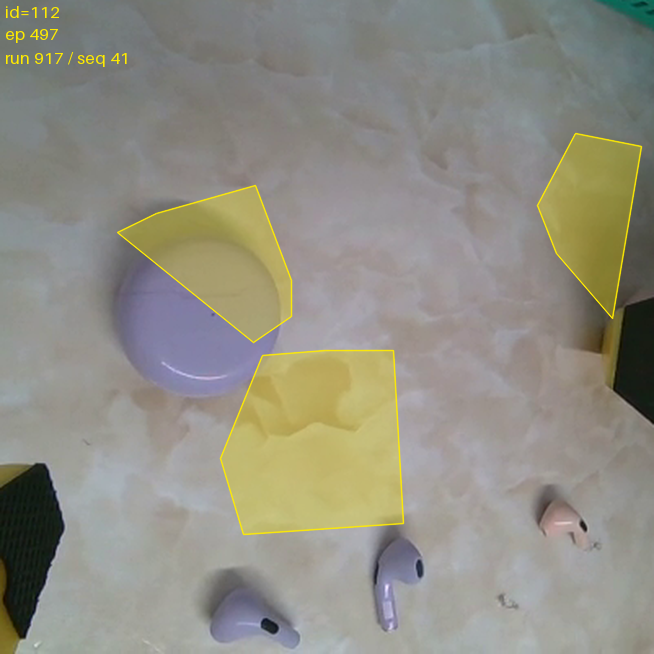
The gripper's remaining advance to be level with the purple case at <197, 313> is 9.2 cm.
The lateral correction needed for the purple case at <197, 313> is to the left.
